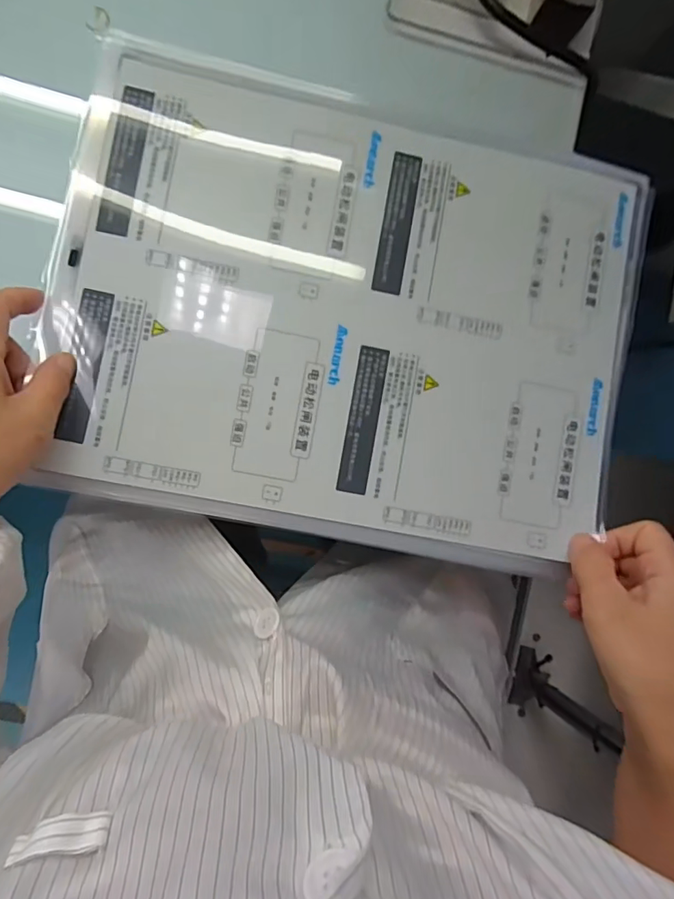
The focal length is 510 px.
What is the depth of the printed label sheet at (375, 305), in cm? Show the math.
Endpoints: (54, 253), (625, 361)
Actual size ≈ 38.7 cm
Apparent size = √((625 − 54)² + (361 − 253)²) = 581 px
Distance from the camera = focal length × actual size / apparent size = 510 × 38.7 / 581 = 34.0 cm
